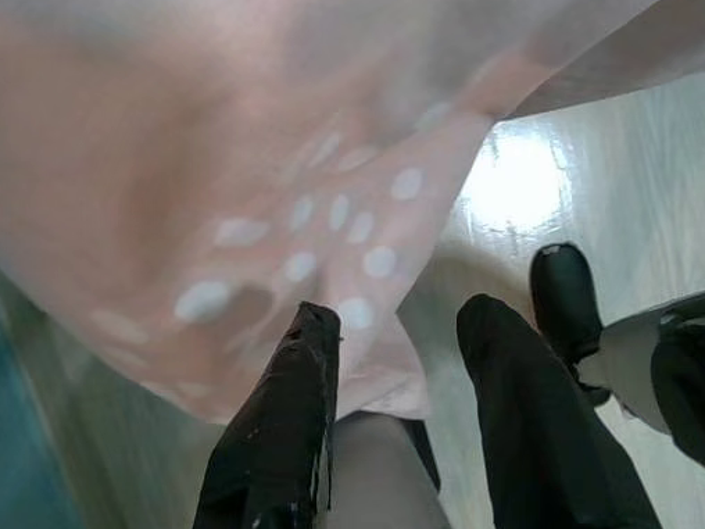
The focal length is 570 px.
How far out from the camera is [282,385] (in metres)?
0.079

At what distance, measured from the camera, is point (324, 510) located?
75 mm

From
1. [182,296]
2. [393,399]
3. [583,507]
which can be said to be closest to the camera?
[583,507]

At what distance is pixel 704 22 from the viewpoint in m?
0.198

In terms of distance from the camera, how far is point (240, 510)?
0.064 metres

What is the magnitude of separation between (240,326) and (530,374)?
0.106 m

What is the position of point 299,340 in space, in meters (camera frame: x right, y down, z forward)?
(-0.009, 0.012, 0.092)

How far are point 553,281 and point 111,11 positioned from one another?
0.613m

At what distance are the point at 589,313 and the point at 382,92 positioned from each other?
1.873ft

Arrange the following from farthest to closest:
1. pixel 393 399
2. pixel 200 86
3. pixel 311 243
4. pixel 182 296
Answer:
pixel 393 399, pixel 311 243, pixel 182 296, pixel 200 86

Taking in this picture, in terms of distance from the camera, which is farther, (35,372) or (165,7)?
(35,372)

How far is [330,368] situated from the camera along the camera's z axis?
0.090 m

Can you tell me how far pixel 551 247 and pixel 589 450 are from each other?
60.6cm

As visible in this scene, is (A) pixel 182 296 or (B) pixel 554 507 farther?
(A) pixel 182 296

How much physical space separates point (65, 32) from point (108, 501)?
2.346ft

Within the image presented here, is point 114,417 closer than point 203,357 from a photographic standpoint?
No

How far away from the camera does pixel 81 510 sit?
633 mm

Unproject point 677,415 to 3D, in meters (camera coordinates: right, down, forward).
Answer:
(0.198, 0.092, 0.344)

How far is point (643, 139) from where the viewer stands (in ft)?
2.062

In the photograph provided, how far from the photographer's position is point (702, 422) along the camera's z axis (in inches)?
12.64

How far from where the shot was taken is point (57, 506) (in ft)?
1.985

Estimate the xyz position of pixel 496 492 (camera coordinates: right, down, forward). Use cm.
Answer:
(2.0, 3.2, 7.8)

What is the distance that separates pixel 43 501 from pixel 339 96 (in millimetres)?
638
